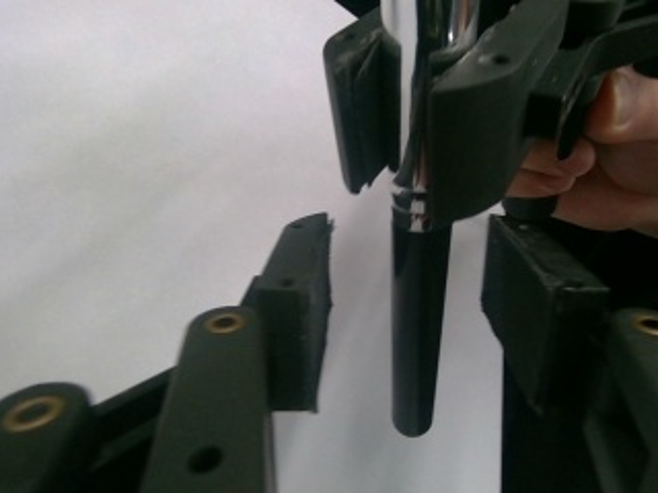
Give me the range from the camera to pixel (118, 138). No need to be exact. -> 205 millimetres.
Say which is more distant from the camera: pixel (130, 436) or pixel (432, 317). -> Pixel (432, 317).
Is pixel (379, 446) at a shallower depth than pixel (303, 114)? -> Yep.
